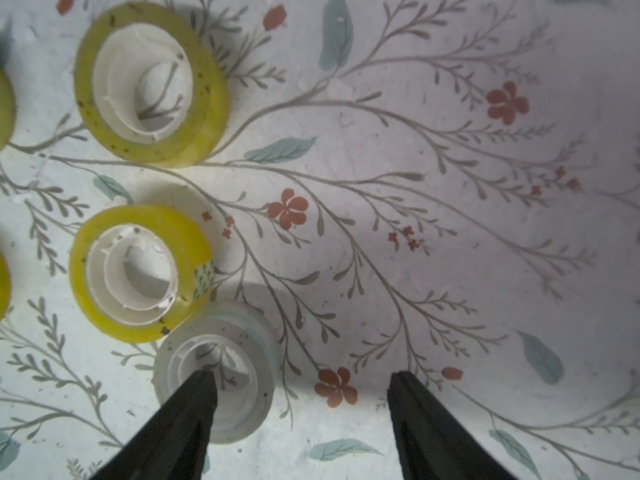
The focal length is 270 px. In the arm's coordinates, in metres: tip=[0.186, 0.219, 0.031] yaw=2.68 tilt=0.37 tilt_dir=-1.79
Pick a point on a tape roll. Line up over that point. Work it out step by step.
Tape roll: at (137, 37)
Where the gripper would land: (307, 355)
Gap right in the picture ~ -0.058 m
Gap up in the picture ~ 0.114 m
Picture right, in the arm's axes = (cos(yaw), sin(yaw)) = (cos(2.68), sin(2.68)) = (-0.895, 0.445)
Picture up, in the arm's axes = (-sin(yaw), cos(yaw)) = (-0.445, -0.895)
Move = gap right * picture right + gap up * picture up = -0.058 * (-0.895, 0.445) + 0.114 * (-0.445, -0.895) = (0.001, -0.128) m
New position = tip + move = (0.186, 0.219) + (0.001, -0.128) = (0.187, 0.091) m
Length of the move = sqrt(0.001**2 + (-0.128)**2) = 0.128 m
Already lined up (within 0.02 m)? 0.128 >= 0.02, so no
